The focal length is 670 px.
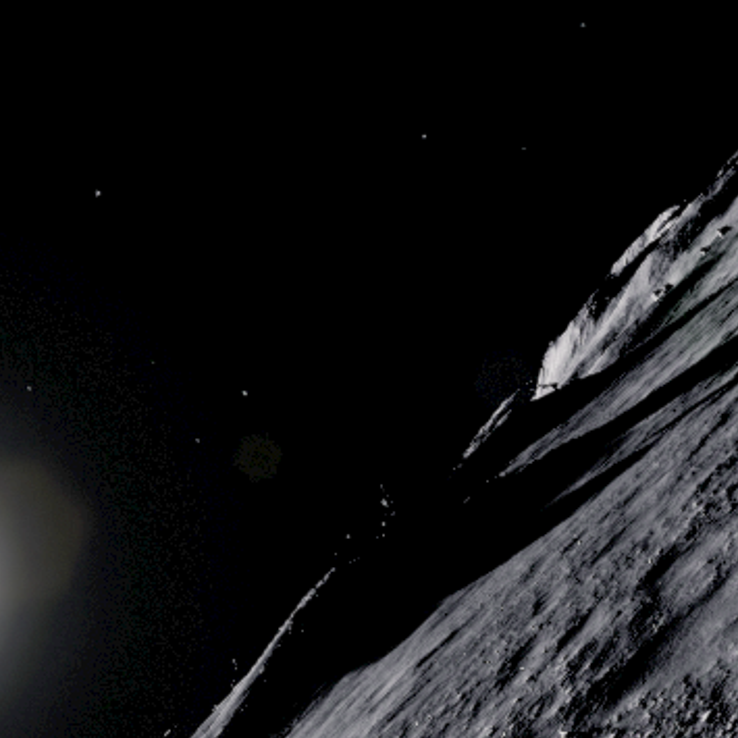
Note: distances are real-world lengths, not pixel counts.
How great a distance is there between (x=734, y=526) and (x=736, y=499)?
2.40 feet

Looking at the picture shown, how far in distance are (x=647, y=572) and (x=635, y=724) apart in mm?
2792

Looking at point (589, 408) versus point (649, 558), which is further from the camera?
point (589, 408)

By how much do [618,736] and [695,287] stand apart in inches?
3237

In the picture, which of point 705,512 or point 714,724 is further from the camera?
point 705,512

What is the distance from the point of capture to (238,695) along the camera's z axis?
25.6m

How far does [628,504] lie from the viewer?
1059 cm

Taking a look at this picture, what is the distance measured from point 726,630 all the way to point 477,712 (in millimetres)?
3503

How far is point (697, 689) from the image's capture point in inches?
172

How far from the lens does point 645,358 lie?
43058mm

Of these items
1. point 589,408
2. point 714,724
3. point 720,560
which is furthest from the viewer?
point 589,408

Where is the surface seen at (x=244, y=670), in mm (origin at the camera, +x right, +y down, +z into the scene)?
(-9325, 22787, 47949)

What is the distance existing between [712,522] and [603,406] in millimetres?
27126

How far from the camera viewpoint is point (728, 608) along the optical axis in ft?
16.5

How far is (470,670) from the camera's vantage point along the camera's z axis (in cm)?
901

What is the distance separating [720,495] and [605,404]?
87.7 ft

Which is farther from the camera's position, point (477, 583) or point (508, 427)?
point (508, 427)

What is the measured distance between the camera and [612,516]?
10706 millimetres

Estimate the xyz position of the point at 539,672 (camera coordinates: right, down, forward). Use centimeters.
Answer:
(183, 329, 689)

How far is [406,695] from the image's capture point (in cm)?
1052

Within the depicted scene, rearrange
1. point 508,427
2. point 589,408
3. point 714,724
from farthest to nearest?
point 508,427, point 589,408, point 714,724

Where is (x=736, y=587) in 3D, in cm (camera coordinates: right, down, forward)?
(296, 178, 524)

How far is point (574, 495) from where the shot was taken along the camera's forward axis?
50.1 ft
